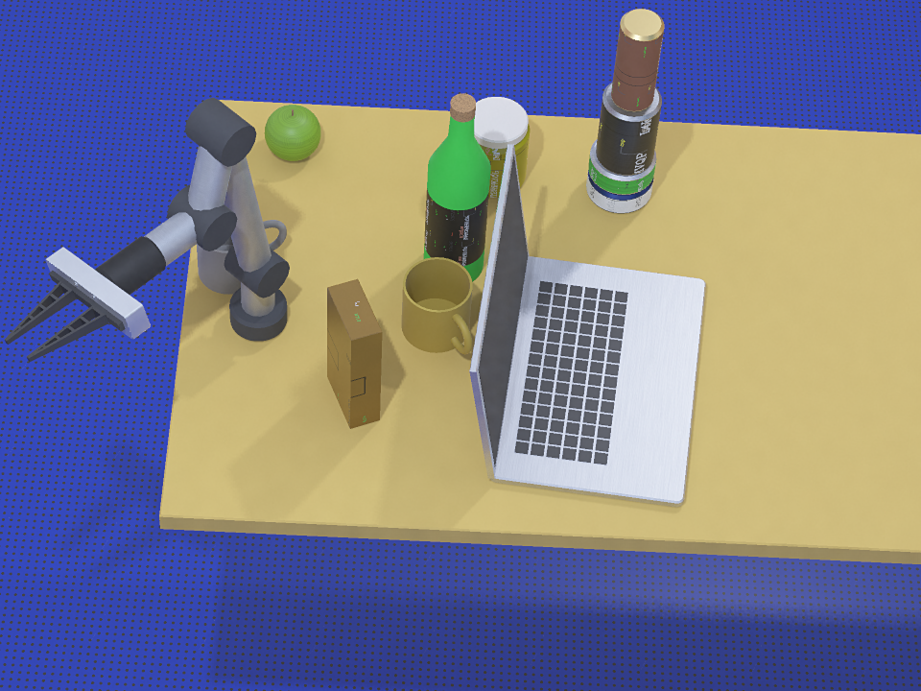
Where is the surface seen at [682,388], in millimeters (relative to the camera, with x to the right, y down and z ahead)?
(271, 52, 3175)

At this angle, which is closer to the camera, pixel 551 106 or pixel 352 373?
pixel 352 373

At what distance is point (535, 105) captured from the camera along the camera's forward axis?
14.654 ft

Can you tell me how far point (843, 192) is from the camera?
3.389 meters

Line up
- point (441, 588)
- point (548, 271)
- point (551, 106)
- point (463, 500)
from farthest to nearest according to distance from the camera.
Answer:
point (551, 106) → point (441, 588) → point (548, 271) → point (463, 500)

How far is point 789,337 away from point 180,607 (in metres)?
1.092

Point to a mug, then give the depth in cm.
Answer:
(437, 306), 324.5 cm

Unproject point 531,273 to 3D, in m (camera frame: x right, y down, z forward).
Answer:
(0.090, -0.091, 3.272)

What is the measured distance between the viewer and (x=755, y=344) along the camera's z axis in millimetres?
3235

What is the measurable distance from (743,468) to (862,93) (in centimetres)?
155.1

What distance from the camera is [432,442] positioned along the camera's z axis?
123.07 inches

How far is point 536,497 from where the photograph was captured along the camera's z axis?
10.122ft

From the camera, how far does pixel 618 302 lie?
3.250 meters

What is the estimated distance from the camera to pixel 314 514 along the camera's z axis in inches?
120.39

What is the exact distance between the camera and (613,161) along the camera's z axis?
3279mm

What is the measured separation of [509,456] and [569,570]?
0.837 meters

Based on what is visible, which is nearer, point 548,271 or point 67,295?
point 67,295

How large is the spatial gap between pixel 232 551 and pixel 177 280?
0.525 metres

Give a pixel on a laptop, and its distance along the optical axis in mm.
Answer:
(583, 369), 3184 mm
